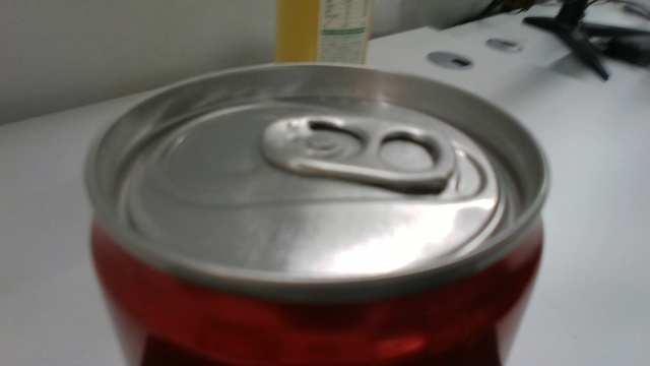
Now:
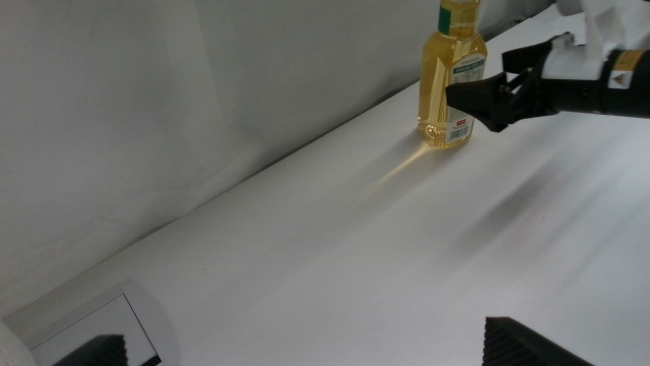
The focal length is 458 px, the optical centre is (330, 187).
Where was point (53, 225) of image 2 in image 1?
out of view
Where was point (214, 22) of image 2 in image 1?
out of view
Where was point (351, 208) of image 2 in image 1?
[48, 218]
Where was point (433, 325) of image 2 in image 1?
out of view
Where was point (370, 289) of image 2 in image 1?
out of view
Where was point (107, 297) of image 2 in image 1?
out of view
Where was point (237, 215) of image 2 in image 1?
out of view
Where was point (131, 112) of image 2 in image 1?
out of view
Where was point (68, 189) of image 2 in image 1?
out of view
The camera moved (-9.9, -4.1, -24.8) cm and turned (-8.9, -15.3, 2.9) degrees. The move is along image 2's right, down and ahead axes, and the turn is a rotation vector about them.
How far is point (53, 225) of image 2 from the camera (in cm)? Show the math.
In image 1: out of view, so can't triangulate
Depth: about 41.5 cm
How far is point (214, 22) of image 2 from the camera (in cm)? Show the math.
In image 1: out of view, so can't triangulate
Depth: about 40.5 cm
